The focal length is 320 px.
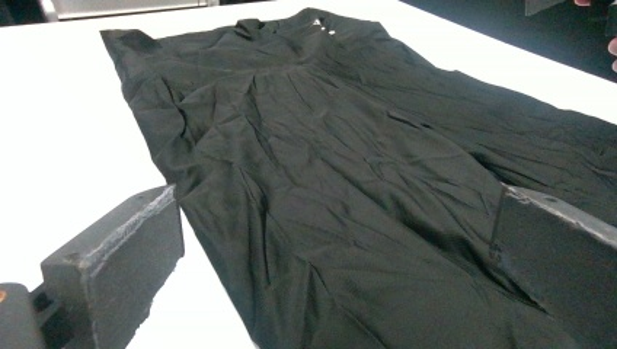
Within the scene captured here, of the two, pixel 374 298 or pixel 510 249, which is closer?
pixel 510 249

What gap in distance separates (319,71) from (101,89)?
7.62 inches

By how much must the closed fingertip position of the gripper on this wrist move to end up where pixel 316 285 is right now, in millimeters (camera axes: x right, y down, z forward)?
(-6, 49, 47)

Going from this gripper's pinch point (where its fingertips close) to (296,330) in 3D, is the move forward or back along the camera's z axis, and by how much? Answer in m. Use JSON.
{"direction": "forward", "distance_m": 0.028}

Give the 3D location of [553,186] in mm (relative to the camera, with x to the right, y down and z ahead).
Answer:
(193, 10, 247)

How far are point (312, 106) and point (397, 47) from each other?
0.199m

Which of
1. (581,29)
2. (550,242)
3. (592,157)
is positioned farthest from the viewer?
(581,29)

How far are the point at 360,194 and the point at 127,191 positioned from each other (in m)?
0.145

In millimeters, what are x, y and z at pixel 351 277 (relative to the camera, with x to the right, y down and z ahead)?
(23, 54, 168)

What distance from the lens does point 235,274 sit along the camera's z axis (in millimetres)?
157

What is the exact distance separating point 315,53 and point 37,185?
27.0cm

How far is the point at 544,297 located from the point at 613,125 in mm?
399

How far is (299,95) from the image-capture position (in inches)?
11.27

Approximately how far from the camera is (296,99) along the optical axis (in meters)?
0.281

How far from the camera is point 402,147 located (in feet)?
0.829

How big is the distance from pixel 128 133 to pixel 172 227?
0.590 feet

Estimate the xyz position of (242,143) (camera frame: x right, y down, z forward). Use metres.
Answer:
(-0.048, -0.023, 0.227)

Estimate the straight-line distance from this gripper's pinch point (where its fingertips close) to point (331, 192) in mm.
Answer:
96

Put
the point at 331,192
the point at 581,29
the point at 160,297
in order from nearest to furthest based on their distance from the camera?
the point at 160,297 → the point at 331,192 → the point at 581,29

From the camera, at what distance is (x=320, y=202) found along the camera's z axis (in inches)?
7.94

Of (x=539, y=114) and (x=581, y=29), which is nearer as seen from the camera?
(x=539, y=114)

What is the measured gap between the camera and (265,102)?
27.0cm

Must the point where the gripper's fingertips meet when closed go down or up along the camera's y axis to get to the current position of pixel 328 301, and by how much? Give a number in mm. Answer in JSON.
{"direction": "down", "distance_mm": 55}

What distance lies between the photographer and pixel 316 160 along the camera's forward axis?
9.04 inches

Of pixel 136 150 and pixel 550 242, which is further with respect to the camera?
pixel 136 150

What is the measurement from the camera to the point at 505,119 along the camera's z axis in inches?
12.65

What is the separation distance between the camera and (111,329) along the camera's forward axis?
5.7cm
